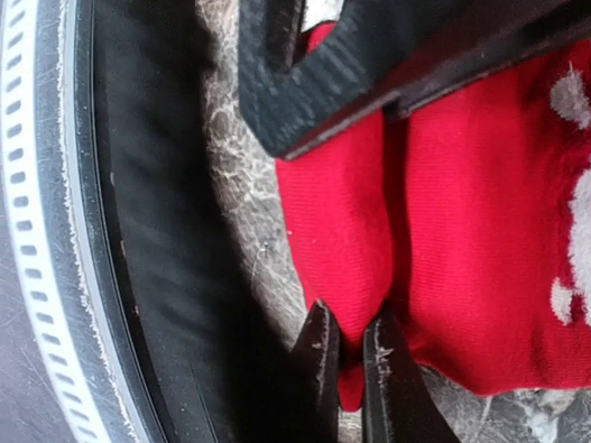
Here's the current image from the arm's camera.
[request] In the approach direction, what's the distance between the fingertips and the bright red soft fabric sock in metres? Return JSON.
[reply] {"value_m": 0.012}
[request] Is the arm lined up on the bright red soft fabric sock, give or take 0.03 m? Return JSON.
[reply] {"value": false}
